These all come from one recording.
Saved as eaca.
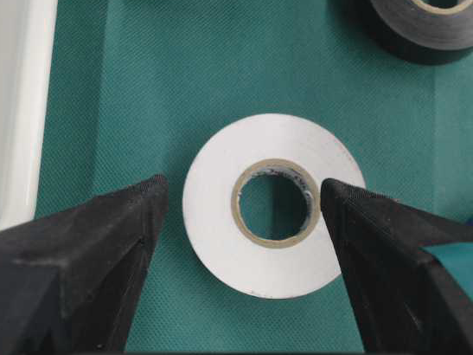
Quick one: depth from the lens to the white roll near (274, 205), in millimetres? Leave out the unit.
240
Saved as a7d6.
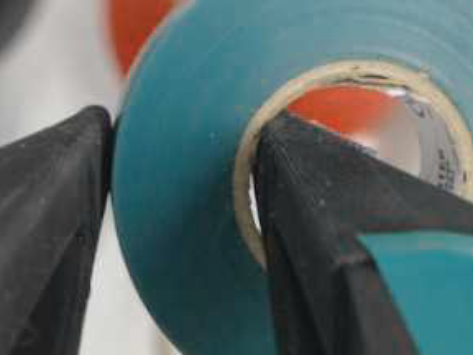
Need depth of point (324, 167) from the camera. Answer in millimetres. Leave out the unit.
118
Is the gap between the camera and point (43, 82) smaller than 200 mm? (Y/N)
N
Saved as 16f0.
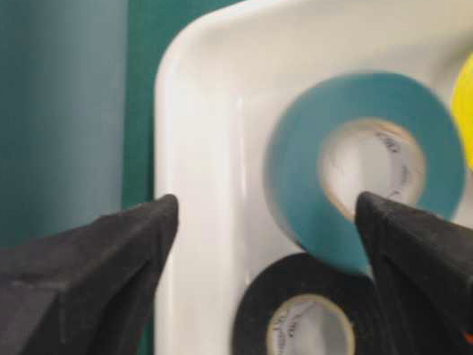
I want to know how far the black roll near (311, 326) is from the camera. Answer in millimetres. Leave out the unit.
226
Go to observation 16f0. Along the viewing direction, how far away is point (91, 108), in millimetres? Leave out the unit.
285
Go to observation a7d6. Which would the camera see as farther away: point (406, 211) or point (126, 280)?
point (126, 280)
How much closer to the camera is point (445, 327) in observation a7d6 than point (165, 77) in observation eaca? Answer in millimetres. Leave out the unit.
166
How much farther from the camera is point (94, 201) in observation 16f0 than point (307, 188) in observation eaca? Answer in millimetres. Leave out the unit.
46
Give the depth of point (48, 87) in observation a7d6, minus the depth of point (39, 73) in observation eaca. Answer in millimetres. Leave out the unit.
59
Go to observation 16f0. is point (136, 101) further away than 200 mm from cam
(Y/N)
Y
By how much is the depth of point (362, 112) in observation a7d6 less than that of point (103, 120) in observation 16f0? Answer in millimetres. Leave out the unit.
55
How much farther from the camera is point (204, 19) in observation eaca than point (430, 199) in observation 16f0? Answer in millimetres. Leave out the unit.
77
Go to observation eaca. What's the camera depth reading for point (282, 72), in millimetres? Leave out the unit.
252
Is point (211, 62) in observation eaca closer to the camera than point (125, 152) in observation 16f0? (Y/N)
Y
